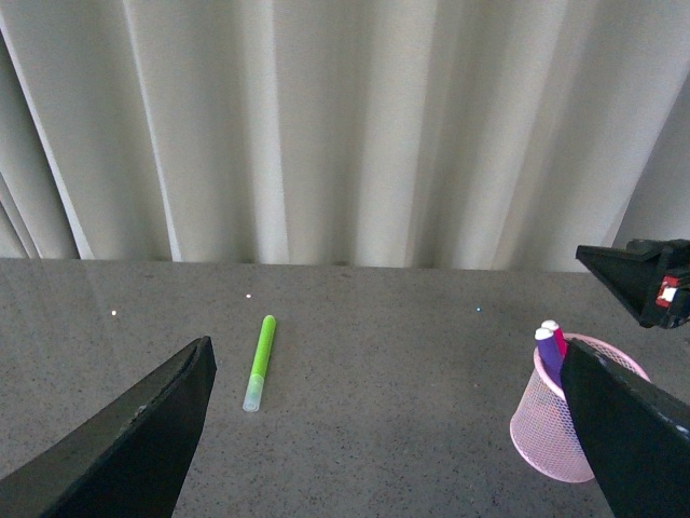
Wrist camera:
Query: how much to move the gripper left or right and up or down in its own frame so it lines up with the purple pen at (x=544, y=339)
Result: right by 15.5 centimetres / down by 16.0 centimetres
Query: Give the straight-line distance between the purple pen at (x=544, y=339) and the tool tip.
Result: around 29.7 centimetres
